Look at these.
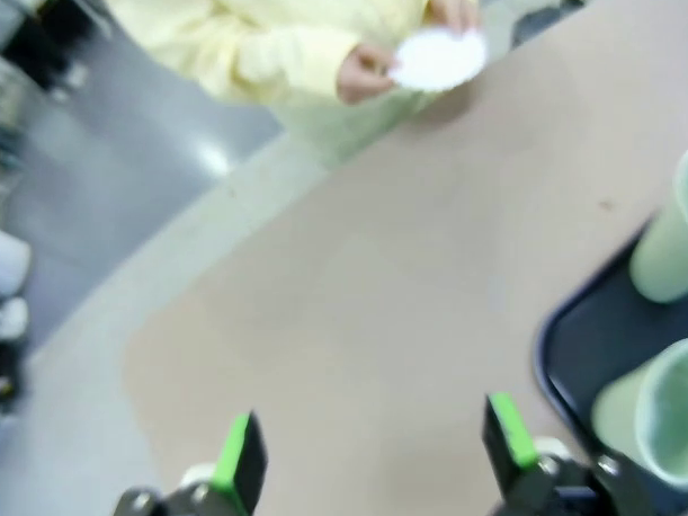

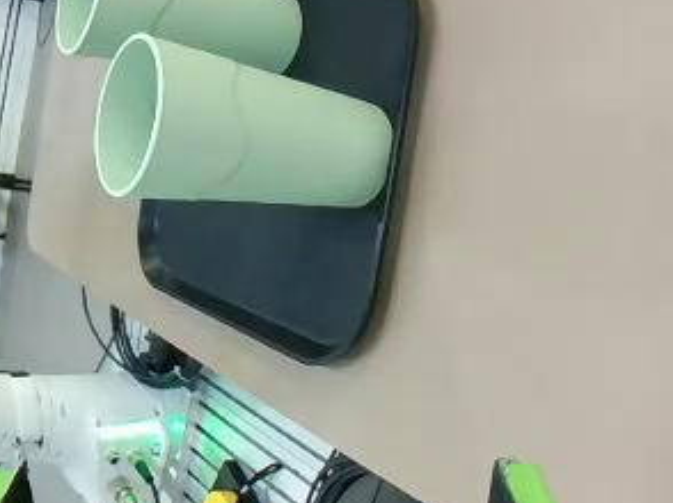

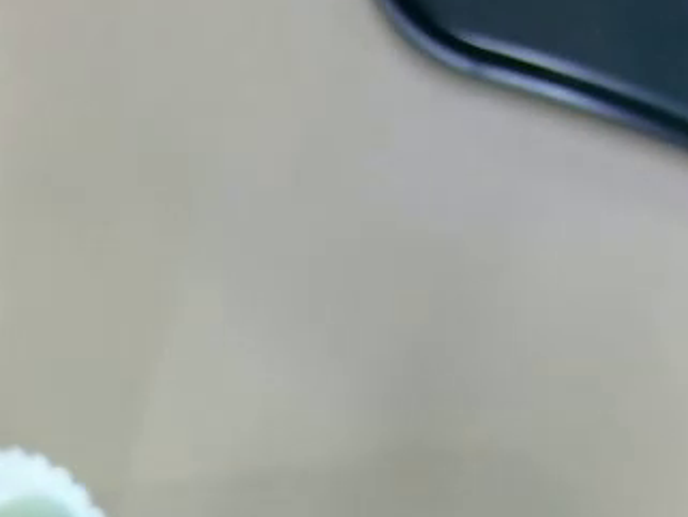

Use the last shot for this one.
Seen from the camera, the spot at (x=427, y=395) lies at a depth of 29.6 centimeters.
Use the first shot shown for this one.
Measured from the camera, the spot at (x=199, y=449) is 43.2 centimeters away.
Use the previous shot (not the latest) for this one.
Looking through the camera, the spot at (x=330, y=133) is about 46.1 centimeters away.
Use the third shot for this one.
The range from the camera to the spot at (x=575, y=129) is 28.8 centimeters.
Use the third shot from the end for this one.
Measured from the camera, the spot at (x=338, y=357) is 41.5 centimeters away.
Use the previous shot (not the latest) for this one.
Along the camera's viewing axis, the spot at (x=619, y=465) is 35.1 centimeters out.
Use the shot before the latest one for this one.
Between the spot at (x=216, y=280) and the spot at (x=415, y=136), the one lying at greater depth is the spot at (x=216, y=280).
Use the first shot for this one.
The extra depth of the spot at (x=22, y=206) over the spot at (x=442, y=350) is 199.7 centimeters.
